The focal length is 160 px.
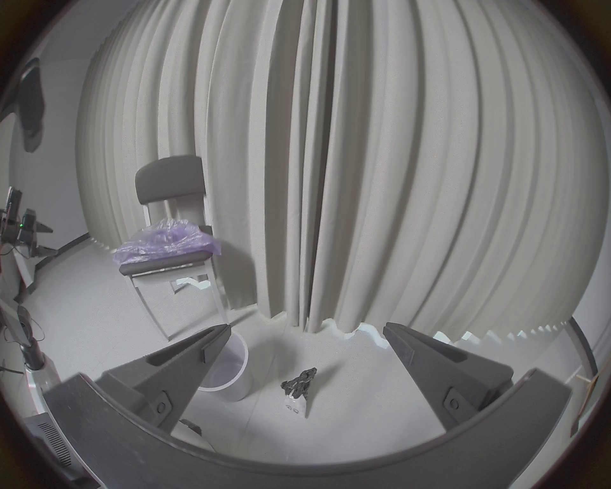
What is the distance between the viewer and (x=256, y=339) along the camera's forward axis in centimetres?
70.7

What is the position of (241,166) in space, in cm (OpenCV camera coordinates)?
(-23.5, -28.9, 54.6)

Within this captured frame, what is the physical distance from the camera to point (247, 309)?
865 millimetres

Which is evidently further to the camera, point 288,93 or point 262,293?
point 262,293

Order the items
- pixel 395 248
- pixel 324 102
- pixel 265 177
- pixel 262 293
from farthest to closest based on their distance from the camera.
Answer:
pixel 262 293, pixel 395 248, pixel 265 177, pixel 324 102

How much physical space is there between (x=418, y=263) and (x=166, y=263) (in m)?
0.900

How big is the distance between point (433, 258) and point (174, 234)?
3.223 feet

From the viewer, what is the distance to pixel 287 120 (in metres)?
0.446

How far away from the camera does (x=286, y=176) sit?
1.744 feet

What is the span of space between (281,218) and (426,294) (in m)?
0.638

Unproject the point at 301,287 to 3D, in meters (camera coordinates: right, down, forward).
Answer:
(-0.014, 0.166, 0.636)

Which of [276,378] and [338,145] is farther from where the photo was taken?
[276,378]

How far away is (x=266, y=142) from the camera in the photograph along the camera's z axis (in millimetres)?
445

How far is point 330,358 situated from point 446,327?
0.662 m

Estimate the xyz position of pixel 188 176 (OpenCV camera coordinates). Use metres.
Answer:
(-0.570, -0.333, 0.663)

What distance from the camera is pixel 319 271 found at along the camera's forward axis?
585 mm

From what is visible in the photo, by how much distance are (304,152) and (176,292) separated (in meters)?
1.110

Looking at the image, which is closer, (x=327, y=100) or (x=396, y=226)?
(x=327, y=100)

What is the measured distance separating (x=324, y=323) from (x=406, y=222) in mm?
633

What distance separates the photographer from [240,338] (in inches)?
18.42

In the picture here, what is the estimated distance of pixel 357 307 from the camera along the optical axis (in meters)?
0.677

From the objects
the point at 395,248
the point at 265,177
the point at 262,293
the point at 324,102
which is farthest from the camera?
the point at 262,293

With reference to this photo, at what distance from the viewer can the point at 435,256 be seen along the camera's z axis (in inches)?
18.90
